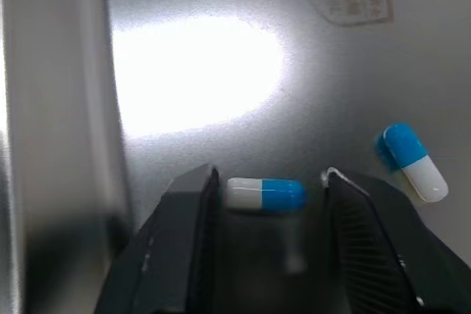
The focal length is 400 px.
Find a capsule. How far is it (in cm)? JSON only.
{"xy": [248, 194], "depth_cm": 9.9}
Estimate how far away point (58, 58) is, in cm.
9.7
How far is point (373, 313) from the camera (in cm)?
6.9
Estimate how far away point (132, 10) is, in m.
0.111
